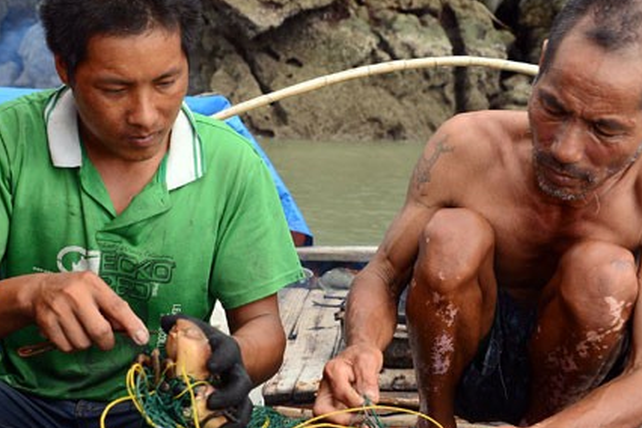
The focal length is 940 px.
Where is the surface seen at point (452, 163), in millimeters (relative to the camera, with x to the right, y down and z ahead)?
(382, -147, 2740)

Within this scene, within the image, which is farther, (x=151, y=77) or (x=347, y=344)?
(x=347, y=344)

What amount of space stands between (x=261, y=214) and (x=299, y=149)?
44.0 ft

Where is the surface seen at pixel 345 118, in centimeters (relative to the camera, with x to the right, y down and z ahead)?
(44, -172, 1686)

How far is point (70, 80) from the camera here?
2.18m

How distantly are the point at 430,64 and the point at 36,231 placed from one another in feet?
13.2

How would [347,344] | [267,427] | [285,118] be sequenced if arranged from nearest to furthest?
[267,427]
[347,344]
[285,118]

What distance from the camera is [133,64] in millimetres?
2065

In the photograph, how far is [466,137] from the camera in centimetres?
276

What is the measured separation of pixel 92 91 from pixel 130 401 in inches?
29.8

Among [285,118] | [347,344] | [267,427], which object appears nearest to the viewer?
[267,427]

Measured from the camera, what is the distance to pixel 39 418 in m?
2.19

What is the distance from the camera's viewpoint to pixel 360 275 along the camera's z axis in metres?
2.69

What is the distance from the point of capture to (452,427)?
107 inches

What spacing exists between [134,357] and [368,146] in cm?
1427

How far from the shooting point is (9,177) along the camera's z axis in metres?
2.23

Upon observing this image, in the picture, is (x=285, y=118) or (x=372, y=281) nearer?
(x=372, y=281)

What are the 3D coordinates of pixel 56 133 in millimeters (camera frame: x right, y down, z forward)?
(-648, -198, 2265)

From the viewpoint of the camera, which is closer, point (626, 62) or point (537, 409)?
point (626, 62)

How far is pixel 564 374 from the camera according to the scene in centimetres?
253

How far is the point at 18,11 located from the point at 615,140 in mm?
20115

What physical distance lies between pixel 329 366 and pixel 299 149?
13560 millimetres

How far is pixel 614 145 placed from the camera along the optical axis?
7.53 feet
